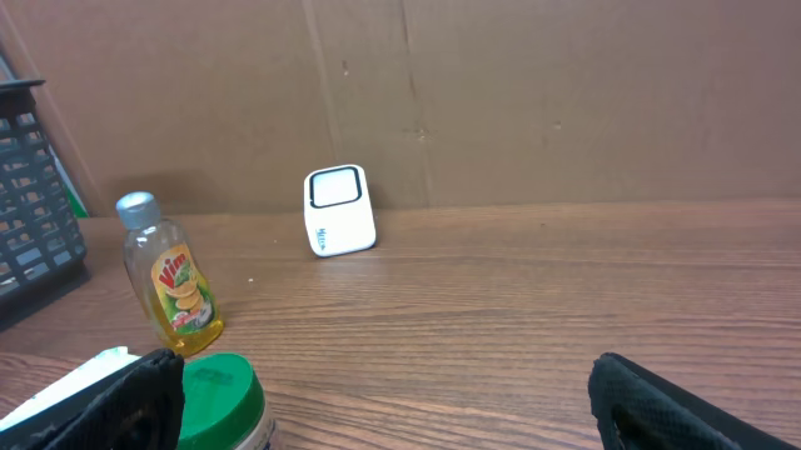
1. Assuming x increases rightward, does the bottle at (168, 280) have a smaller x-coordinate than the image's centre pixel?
yes
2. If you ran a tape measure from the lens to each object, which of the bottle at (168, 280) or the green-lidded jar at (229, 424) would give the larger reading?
the bottle
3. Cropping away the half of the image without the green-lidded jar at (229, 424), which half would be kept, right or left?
left
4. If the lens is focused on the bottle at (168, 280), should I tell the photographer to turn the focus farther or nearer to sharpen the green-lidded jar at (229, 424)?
nearer
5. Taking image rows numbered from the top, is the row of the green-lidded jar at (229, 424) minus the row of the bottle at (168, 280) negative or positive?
positive
